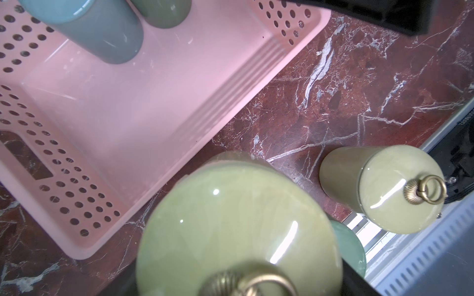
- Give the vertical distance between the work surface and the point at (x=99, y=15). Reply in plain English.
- Its height is 76 mm.
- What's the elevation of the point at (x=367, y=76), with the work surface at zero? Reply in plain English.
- It's 0 mm up.
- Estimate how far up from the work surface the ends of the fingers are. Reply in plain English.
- The tips are 148 mm up.
